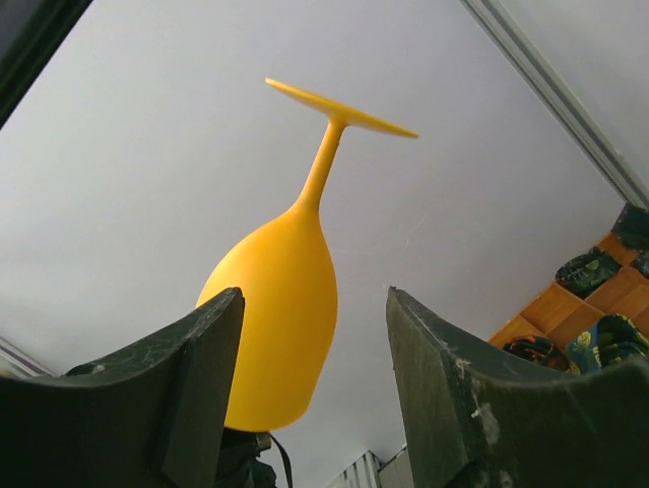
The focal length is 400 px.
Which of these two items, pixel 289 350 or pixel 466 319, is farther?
pixel 466 319

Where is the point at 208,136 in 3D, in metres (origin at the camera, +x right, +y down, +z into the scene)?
(-0.195, -0.180, 0.669)

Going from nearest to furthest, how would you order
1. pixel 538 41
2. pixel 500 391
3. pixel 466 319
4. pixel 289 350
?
pixel 500 391
pixel 289 350
pixel 538 41
pixel 466 319

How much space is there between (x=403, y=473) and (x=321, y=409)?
0.645ft

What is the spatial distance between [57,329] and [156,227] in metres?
0.291

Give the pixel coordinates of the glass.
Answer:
[279, 325]

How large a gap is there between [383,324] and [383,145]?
1.106 feet

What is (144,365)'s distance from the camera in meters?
0.076

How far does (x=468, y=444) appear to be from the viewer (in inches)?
2.72

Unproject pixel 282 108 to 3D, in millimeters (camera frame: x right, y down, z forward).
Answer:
(-69, -225, 663)

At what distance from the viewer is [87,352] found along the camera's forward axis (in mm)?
763

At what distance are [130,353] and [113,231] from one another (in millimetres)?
706

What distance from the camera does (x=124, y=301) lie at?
0.740m

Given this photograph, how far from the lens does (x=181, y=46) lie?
0.630 m

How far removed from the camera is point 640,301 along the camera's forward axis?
1.920 ft

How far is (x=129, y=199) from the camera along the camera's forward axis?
2.263ft

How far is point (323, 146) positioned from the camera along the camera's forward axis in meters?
0.191

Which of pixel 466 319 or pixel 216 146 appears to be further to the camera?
pixel 466 319
